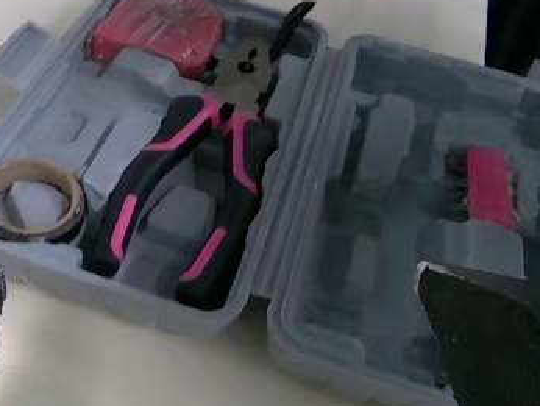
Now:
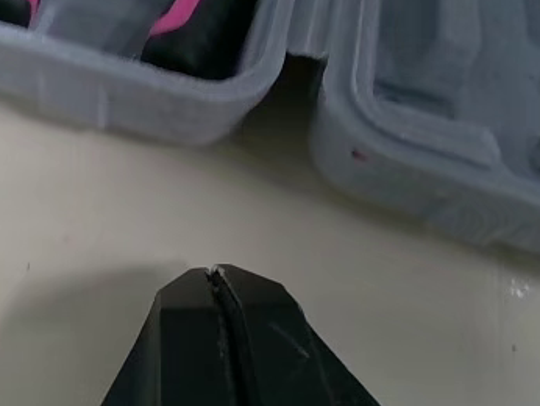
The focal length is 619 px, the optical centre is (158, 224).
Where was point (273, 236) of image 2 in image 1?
[241, 392]
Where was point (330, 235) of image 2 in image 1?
[273, 392]
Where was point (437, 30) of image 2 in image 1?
[347, 274]
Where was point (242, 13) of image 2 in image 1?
[231, 267]
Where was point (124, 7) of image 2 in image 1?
[169, 259]
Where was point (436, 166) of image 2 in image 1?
[326, 359]
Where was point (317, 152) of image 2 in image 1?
[268, 346]
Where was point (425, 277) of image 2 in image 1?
out of view
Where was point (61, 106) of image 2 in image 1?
[133, 316]
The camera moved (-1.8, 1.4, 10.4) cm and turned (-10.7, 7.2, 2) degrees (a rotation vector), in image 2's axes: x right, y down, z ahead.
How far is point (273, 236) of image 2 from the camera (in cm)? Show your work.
In image 1: (241, 392)
Lens distortion: small
With the camera's turn undone = (241, 392) rotated by (10.7, -7.2, -2) degrees = (165, 270)
Disparity in x = 165 − 273 = -108 px
Pixels from centre = 165 − 158 = 7 px
Depth = (focal length × move right − pixels from centre × move ahead) ÷ disparity = (619 × (-1.8) − 7 × 10.4) ÷ (-108) = (-1114.2 − 72.8) ÷ (-108) = -1187 ÷ (-108) = 11.0 cm
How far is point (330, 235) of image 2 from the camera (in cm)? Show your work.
In image 1: (273, 392)
Lens distortion: small
With the camera's turn undone = (273, 392) rotated by (10.7, -7.2, -2) degrees = (195, 268)
Disparity in x = 195 − 330 = -135 px
Pixels from centre = 195 − 158 = 37 px
Depth = (focal length × move right − pixels from centre × move ahead) ÷ disparity = (619 × (-1.8) − 37 × 10.4) ÷ (-135) = (-1114.2 − 384.8) ÷ (-135) = -1499 ÷ (-135) = 11.1 cm
